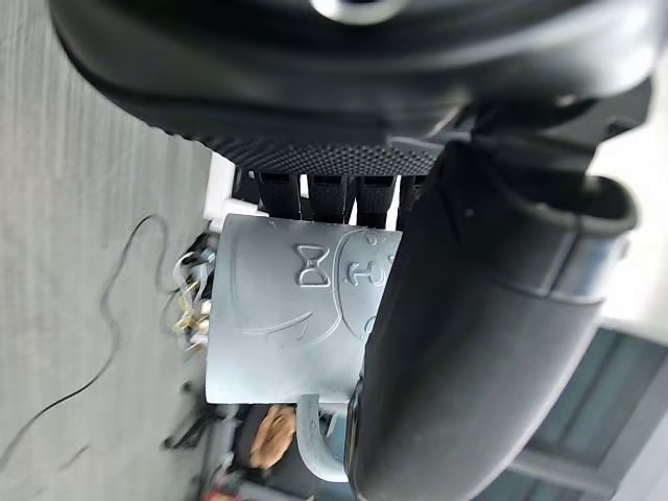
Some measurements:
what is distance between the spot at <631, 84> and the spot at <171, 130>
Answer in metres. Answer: 0.074 meters.
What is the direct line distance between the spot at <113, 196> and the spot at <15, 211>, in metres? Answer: 0.288 meters.
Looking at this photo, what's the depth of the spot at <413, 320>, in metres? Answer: 0.051 meters.
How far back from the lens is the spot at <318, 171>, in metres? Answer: 0.086 meters.
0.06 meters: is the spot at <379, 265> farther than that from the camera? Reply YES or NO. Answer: YES.
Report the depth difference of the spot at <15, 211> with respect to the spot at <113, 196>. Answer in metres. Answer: -0.270 meters.
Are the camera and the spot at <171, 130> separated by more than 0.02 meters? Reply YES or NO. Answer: YES.
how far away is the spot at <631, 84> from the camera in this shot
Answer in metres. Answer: 0.043 meters.
